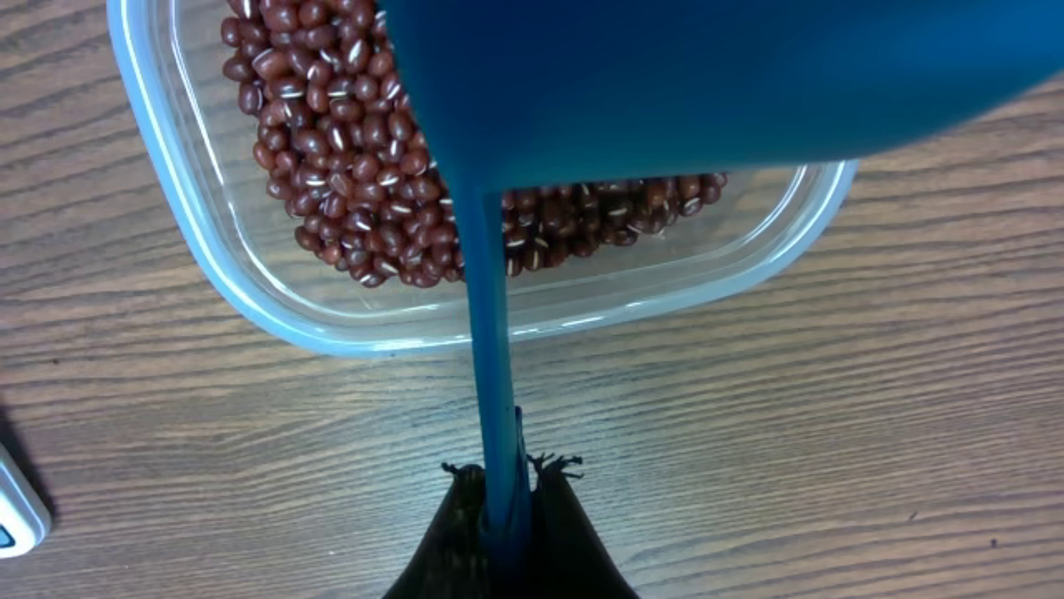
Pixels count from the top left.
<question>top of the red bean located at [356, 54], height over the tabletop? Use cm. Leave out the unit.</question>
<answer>6.1</answer>
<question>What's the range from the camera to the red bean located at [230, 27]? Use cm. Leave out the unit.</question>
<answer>12.3</answer>
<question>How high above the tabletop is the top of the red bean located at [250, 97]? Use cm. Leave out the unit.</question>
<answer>6.1</answer>
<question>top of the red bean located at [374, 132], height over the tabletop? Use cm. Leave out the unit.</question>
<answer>6.0</answer>
